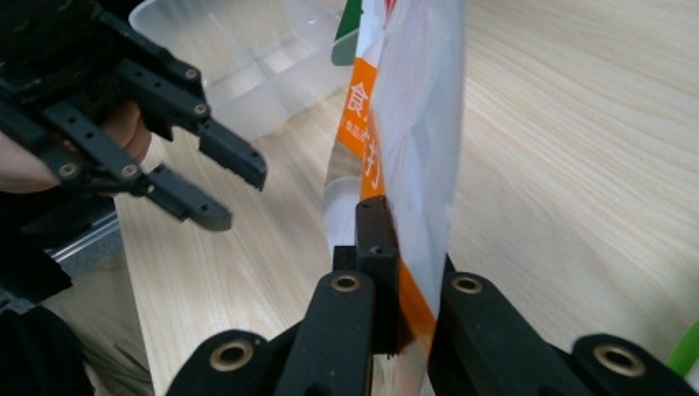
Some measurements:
**Question:** what is distance between pixel (582, 174) and pixel (297, 104)
A. 225 millimetres
B. 141 millimetres
C. 88 millimetres
**Answer:** A

**Question:** So is pixel (84, 104) further from the camera than 380 millimetres, would you say?
A. Yes
B. No
**Answer:** B

**Question:** Is pixel (393, 218) nearer to the camera than pixel (25, 103), or the other way round?
A. pixel (393, 218)
B. pixel (25, 103)
**Answer:** A

